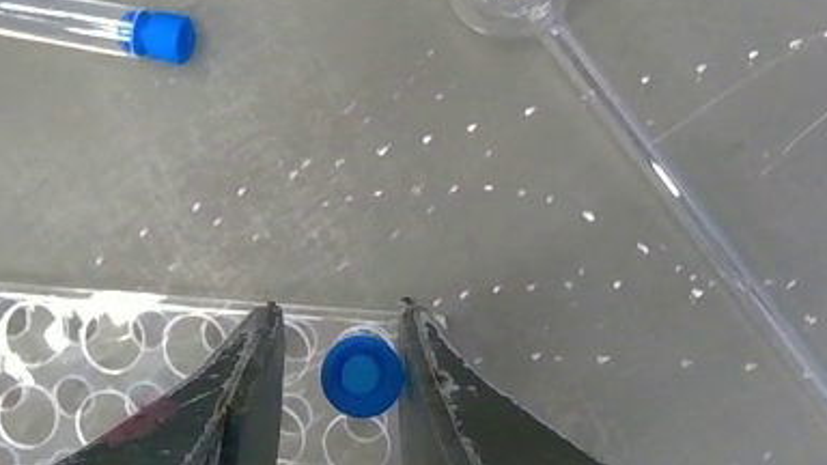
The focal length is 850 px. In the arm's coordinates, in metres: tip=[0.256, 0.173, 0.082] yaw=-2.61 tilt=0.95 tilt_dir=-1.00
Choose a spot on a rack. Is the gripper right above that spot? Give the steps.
Rack: pixel (61, 349)
Going straight down, the gripper lands at: (358, 314)
Offset right in the image ~ -0.079 m
Offset up in the image ~ -0.010 m
Image right, in the arm's axes = (cos(yaw), sin(yaw)) = (cos(-2.61), sin(-2.61)) = (-0.862, -0.507)
Image up, in the arm's axes = (-sin(yaw), cos(yaw)) = (0.507, -0.862)
Move = offset right * image right + offset up * image up = -0.079 * (-0.862, -0.507) + (-0.010) * (0.507, -0.862) = (0.063, 0.049) m
New position = tip + move = (0.256, 0.173) + (0.063, 0.049) = (0.319, 0.222) m
Distance to move = sqrt(0.063**2 + 0.049**2) = 0.080 m
Lined up (within 0.02 m)? 0.080 >= 0.02, so no
